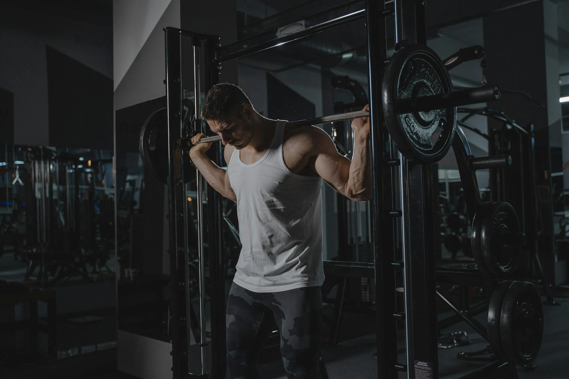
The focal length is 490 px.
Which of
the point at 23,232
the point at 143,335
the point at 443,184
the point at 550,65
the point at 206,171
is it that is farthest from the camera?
the point at 443,184

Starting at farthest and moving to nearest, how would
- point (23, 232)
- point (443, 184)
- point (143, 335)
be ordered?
point (443, 184) > point (23, 232) > point (143, 335)

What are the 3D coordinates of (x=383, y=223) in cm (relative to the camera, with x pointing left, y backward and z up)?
(-30, -148, -10)

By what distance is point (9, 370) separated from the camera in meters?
3.41

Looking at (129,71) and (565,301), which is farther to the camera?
(565,301)

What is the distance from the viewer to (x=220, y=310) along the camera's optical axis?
226 centimetres

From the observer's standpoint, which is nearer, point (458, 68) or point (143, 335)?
point (143, 335)

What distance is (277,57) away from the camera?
22.9ft

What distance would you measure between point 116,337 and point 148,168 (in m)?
2.46

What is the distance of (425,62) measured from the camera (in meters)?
1.53

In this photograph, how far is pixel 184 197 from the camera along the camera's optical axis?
2.31 meters

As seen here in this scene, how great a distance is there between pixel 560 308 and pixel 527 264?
70 cm

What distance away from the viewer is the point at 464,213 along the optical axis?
786 cm

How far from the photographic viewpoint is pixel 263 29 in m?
5.79

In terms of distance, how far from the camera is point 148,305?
3.45 metres

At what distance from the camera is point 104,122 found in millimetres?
5906

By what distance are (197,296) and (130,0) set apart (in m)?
2.30

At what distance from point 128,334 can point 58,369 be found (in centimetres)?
50

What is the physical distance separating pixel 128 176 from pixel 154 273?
82cm

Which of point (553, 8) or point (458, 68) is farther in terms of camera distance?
point (458, 68)

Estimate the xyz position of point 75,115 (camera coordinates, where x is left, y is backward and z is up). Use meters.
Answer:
(2.42, -5.68, 0.86)

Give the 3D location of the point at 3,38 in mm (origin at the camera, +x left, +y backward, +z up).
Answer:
(2963, -5168, 1594)

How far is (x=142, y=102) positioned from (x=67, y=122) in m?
2.75
